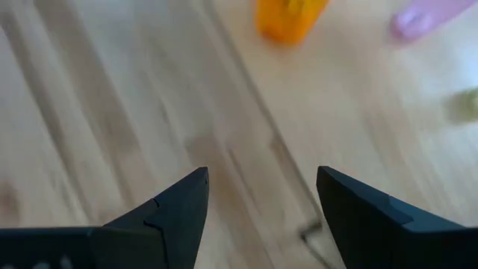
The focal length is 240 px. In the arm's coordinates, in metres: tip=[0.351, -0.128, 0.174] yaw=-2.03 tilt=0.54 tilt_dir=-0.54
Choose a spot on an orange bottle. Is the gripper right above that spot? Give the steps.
Orange bottle: pixel (286, 17)
Spot straight below the gripper: (246, 179)
Gap right in the image ≈ 0.017 m
Gap up in the image ≈ 0.097 m
Image right, in the arm's axes = (cos(yaw), sin(yaw)) = (cos(-2.03), sin(-2.03)) = (-0.443, -0.896)
Image up, in the arm's axes = (-sin(yaw), cos(yaw)) = (0.896, -0.443)
Move = gap right · image right + gap up · image up = 0.017 · (-0.443, -0.896) + 0.097 · (0.896, -0.443) = (0.079, -0.058) m
New position = tip + move = (0.351, -0.128) + (0.079, -0.058) = (0.430, -0.186) m
Distance to move = √(0.079² + (-0.058)²) = 0.098 m
Lined up (within 0.02 m)? 0.098 ≥ 0.02, so no
